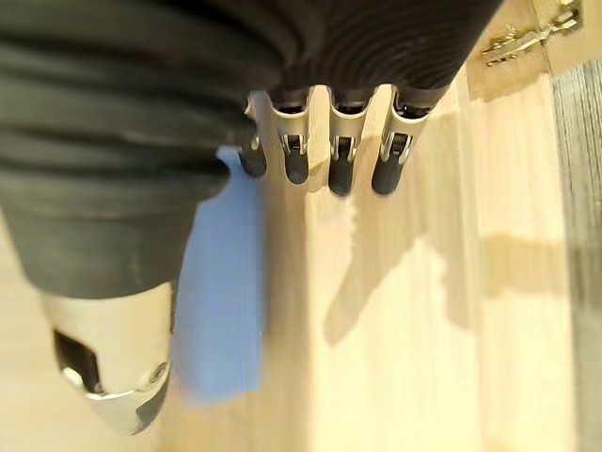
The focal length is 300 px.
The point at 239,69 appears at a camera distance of 2 inches.
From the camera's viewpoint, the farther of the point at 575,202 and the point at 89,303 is the point at 575,202.
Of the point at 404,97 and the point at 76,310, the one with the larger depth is the point at 404,97.
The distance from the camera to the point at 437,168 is 6 inches.
